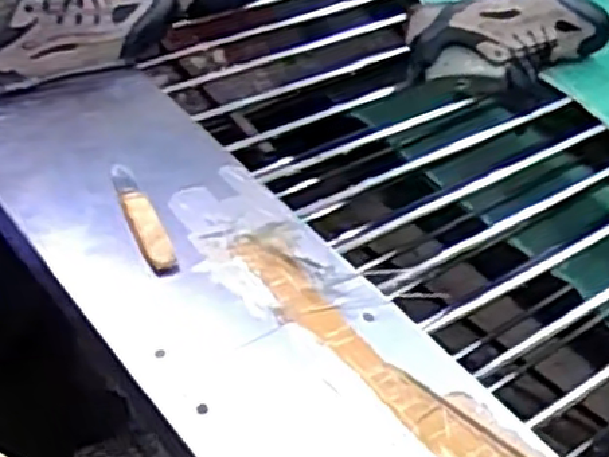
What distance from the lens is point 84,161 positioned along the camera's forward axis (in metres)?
1.05

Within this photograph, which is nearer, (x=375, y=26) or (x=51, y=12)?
(x=51, y=12)

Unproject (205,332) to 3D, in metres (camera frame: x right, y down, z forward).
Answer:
(-0.088, 0.094, 0.843)

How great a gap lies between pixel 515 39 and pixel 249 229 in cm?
47.0

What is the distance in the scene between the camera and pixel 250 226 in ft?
3.10

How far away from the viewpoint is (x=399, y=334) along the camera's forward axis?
0.86 metres

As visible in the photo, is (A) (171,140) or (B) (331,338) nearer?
(B) (331,338)

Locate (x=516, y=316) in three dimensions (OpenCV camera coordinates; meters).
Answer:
(0.317, 0.132, 1.353)

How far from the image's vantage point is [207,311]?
2.842 feet

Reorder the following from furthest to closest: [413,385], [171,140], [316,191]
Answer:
[316,191]
[171,140]
[413,385]

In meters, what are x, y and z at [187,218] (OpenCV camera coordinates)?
(-0.119, -0.010, 0.968)

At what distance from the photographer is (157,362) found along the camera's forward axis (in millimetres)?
821

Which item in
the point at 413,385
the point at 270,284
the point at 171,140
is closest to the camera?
the point at 413,385

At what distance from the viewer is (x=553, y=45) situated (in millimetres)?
1184

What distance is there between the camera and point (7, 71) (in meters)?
1.09

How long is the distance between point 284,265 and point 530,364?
1.807 feet

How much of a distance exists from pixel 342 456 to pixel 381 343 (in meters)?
0.13

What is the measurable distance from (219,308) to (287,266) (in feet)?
0.26

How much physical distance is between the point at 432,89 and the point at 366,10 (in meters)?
0.25

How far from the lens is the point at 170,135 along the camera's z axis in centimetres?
108.1

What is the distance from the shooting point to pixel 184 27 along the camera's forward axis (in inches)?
51.62

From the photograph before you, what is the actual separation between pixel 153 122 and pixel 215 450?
46.4cm

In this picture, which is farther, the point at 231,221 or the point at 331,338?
the point at 231,221
